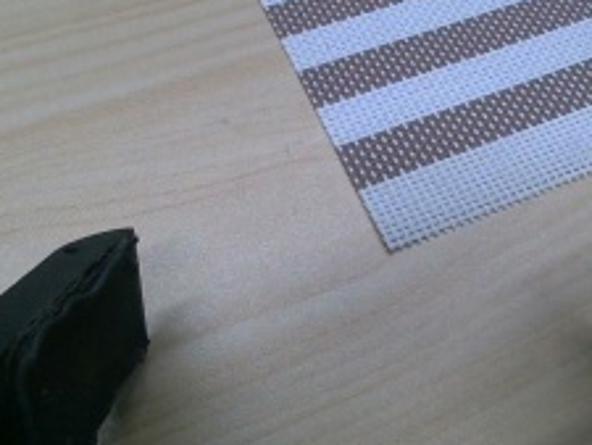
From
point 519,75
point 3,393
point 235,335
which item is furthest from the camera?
point 519,75

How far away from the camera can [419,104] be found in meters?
0.126

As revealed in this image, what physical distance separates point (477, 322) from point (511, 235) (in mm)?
20

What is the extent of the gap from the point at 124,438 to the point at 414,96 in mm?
90

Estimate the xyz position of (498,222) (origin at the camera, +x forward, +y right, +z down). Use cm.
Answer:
(11.2, 4.1, 0.0)

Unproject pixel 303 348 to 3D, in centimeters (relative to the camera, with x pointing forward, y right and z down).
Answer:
(10.2, 0.2, 2.3)

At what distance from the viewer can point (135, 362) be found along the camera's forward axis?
0.097 m

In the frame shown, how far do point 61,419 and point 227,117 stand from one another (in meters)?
0.076

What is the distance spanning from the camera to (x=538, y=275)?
0.106 meters

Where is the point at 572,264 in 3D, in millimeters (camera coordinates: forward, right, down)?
(107, 53, 8)

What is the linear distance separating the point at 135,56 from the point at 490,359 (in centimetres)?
10.3

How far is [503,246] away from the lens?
0.359 feet

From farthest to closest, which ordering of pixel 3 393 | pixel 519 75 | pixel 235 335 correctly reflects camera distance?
pixel 519 75 → pixel 235 335 → pixel 3 393

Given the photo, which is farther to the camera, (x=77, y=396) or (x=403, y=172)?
(x=403, y=172)

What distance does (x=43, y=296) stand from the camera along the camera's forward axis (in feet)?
0.240

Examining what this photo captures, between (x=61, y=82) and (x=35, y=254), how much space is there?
0.043 metres

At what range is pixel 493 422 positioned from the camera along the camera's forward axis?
0.094 metres

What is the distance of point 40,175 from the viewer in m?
0.123

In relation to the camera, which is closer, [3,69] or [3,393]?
[3,393]

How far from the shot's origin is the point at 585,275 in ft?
0.346

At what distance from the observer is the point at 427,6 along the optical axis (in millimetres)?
141

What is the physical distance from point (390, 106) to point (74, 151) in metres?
0.069
